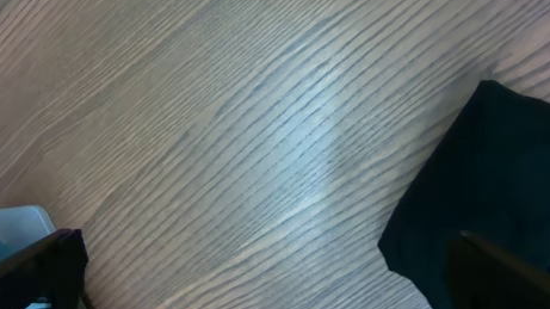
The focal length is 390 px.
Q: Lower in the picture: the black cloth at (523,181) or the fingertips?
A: The fingertips are lower in the picture.
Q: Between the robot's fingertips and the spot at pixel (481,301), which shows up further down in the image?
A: In the image, the spot at pixel (481,301) appears further down.
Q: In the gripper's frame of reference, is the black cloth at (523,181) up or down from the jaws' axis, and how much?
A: Move 4 inches down.
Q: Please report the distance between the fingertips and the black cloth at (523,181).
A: 10 inches away.
